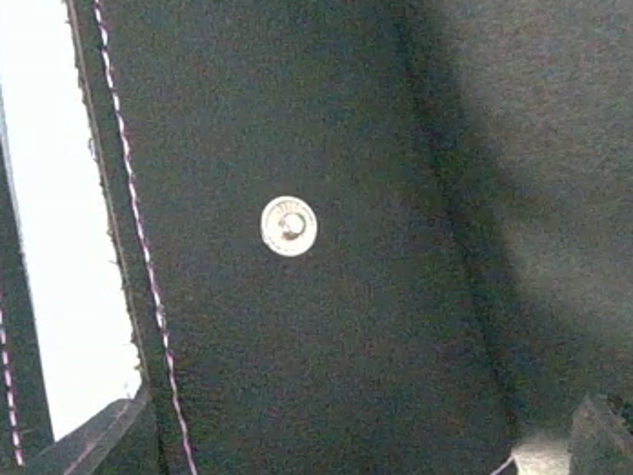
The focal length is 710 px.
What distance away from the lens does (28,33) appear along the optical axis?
0.351 feet

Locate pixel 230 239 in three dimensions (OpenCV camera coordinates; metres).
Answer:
(-0.012, 0.000, 0.101)

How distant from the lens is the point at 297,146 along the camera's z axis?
109 mm

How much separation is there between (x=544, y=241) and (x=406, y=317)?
0.113ft

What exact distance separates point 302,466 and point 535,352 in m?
0.055

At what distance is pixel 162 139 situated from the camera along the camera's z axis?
98 millimetres

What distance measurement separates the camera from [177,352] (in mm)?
95

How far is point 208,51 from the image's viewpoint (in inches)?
4.05

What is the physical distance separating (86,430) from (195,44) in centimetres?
5.4

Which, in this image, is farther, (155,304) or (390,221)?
(390,221)

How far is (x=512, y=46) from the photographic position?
0.132 m

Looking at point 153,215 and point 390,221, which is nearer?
point 153,215

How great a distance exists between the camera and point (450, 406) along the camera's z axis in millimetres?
119

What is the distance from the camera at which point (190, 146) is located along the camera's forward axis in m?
0.100

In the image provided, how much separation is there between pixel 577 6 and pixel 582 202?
36 millimetres

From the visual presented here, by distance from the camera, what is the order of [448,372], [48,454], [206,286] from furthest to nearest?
[448,372]
[206,286]
[48,454]

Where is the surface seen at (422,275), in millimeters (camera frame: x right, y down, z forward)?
(18, 6, 121)

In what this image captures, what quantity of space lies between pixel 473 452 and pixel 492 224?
0.042 m

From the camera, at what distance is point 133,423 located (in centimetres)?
8.6

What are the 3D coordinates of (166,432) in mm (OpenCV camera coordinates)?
(-19, 25, 93)

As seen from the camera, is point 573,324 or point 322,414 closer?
point 322,414

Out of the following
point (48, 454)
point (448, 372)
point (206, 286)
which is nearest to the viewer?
point (48, 454)
